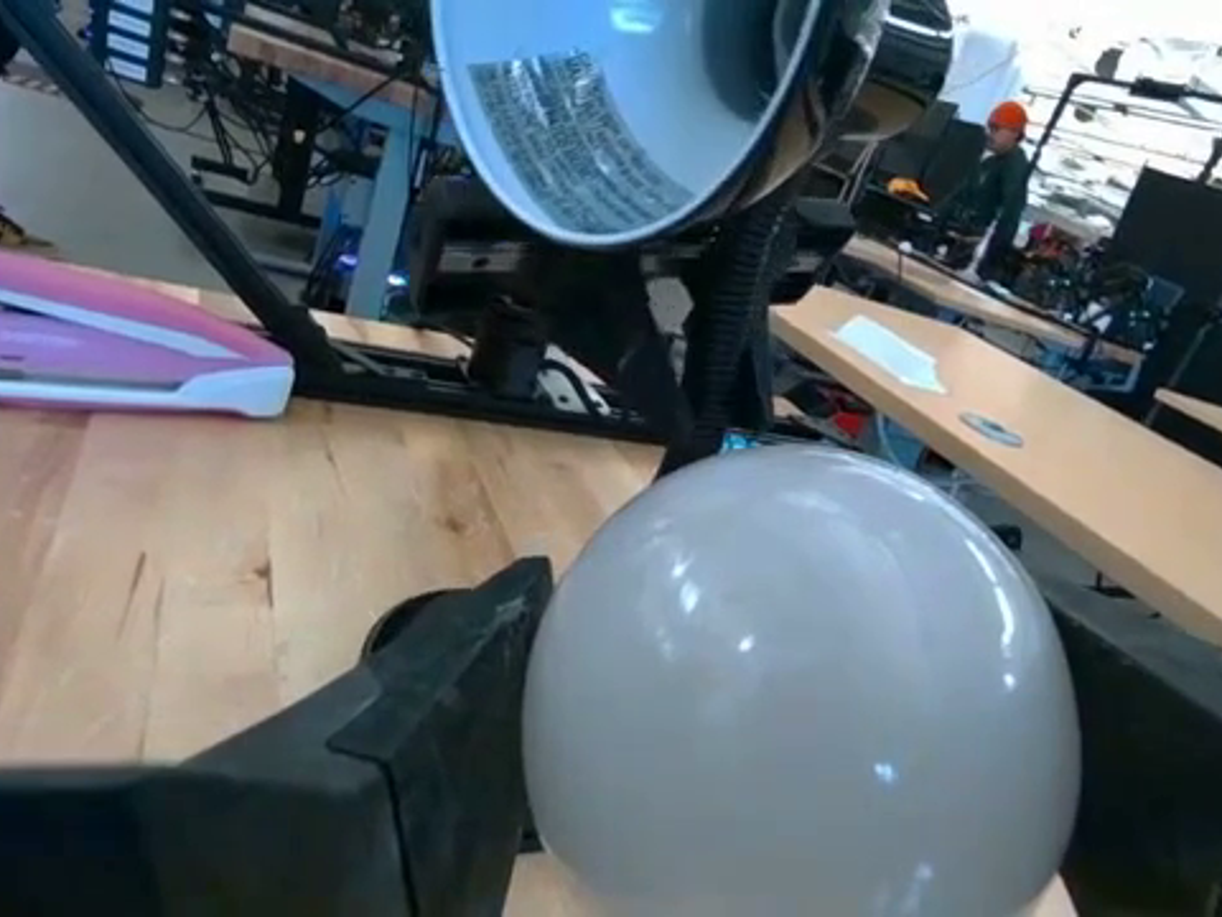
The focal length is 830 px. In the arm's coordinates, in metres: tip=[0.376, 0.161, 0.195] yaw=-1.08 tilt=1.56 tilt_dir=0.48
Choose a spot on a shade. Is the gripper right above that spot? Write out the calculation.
Shade: at (619, 103)
Where the gripper would land: below the picture
Offset right in the picture ≈ -0.049 m
Offset up in the picture ≈ 0.175 m
Picture right, in the arm's axes = (cos(yaw), sin(yaw)) = (cos(-1.08), sin(-1.08)) = (0.471, -0.882)
Picture up, in the arm's axes = (-sin(yaw), cos(yaw)) = (0.882, 0.471)
Move = offset right × picture right + offset up × picture up = -0.049 × (0.471, -0.882) + 0.175 × (0.882, 0.471) = (0.131, 0.126) m
Target = tip + move = (0.376, 0.161) + (0.131, 0.126) = (0.507, 0.287) m
Length of the move = √(0.131² + 0.126²) = 0.182 m
Lined up (within 0.02 m)? 0.182 ≥ 0.02, so no
